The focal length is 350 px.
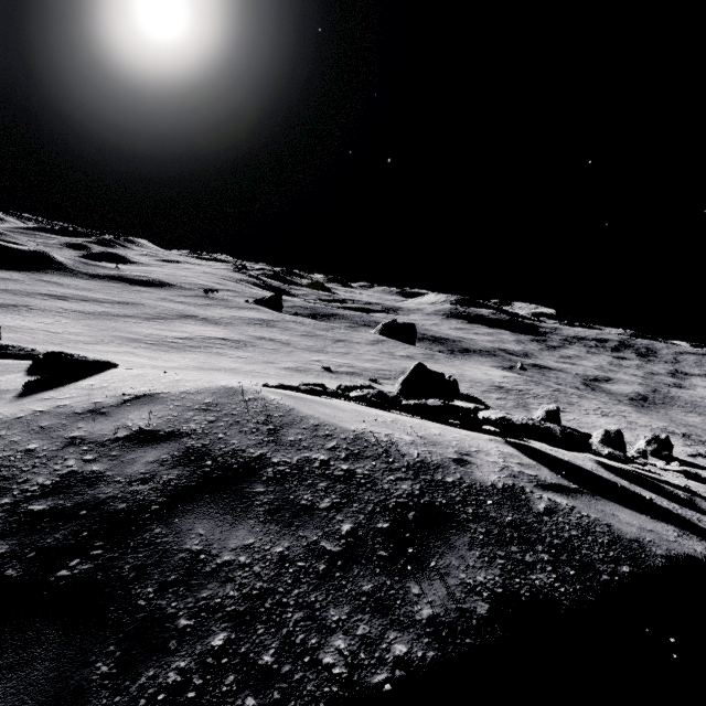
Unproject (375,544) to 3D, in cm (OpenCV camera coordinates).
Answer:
(21, 176, 324)

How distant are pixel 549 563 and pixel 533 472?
2.00m

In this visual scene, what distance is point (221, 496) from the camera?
3.49 meters

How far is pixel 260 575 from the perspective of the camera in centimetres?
281

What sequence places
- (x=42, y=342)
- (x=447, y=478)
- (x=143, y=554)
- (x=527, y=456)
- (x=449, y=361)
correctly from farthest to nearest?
(x=449, y=361), (x=42, y=342), (x=527, y=456), (x=447, y=478), (x=143, y=554)

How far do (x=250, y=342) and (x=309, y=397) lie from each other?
53.4 m

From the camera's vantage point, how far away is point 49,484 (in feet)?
10.9

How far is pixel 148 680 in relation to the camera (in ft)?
6.92

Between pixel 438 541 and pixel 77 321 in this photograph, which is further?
pixel 77 321

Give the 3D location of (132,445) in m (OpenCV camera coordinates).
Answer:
(-2.49, 1.04, 4.00)

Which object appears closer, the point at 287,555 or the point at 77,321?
the point at 287,555

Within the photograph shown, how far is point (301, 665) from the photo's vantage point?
2291mm

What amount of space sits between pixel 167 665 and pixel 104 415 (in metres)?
3.24

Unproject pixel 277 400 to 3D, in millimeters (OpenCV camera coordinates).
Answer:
(-1156, 734, 5398)

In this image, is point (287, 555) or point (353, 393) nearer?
point (287, 555)

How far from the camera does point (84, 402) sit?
187 inches

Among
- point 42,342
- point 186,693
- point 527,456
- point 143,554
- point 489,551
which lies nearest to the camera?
point 186,693

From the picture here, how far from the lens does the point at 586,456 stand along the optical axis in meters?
7.68

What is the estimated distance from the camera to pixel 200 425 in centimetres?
454

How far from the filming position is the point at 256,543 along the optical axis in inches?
121

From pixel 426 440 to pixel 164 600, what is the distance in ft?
12.4

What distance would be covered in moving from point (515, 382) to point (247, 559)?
65381mm

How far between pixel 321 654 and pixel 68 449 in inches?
131
